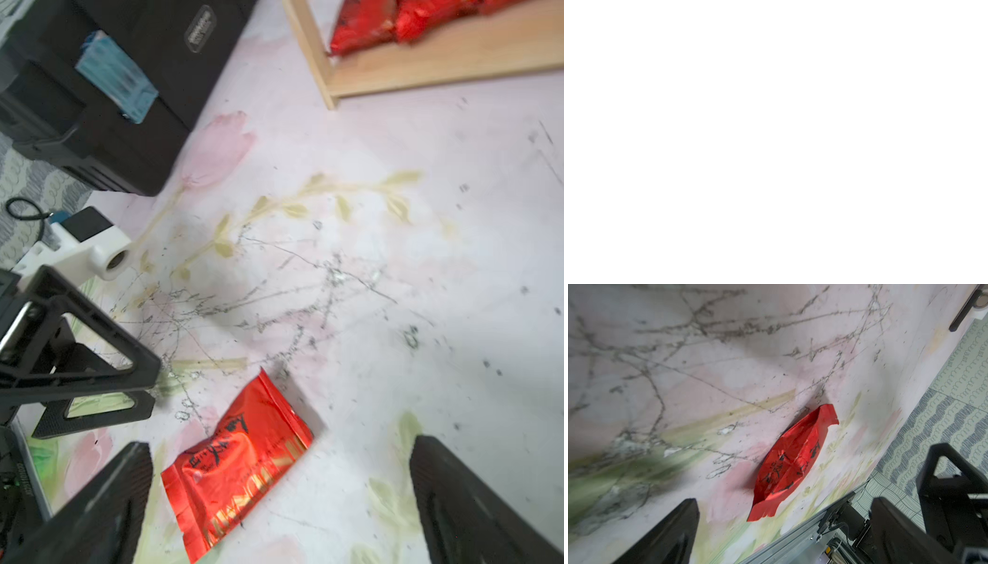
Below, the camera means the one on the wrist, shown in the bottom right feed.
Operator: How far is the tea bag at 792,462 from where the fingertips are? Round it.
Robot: 5 cm
